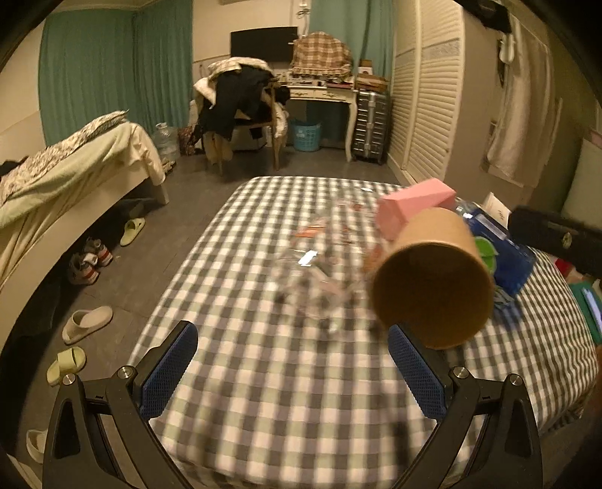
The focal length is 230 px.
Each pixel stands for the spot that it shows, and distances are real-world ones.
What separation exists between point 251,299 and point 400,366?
12.2 centimetres

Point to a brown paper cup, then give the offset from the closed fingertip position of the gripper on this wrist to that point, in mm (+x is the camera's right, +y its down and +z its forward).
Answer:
[433, 278], offset (123, -17, 45)

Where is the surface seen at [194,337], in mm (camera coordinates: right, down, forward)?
(-48, 39, 102)

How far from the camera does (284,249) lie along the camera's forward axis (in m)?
0.227

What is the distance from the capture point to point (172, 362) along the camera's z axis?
0.260 feet

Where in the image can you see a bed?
(67,181)

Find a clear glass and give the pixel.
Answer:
(320, 271)

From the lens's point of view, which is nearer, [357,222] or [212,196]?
[357,222]

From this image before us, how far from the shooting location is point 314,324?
0.163 meters

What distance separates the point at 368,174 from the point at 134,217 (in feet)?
5.799

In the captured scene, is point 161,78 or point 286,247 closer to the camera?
point 286,247

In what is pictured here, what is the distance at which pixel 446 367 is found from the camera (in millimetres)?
67

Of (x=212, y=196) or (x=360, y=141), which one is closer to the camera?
(x=212, y=196)

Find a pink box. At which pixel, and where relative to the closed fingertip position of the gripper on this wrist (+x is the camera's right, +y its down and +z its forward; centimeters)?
[413, 207], offset (12.3, -8.6, 7.8)

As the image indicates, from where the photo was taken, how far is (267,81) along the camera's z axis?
43.70 inches

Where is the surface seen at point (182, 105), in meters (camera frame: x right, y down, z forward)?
(-1.386, -1.914, 2.201)

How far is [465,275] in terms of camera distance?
14.4 cm

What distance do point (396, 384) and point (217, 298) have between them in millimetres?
148

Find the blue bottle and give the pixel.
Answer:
[504, 255]

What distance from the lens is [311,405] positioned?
11.8 cm

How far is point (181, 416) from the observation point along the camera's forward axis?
0.107 m

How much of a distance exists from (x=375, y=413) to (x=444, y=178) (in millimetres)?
1158

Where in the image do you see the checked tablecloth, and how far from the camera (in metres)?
[286,406], 0.118 metres
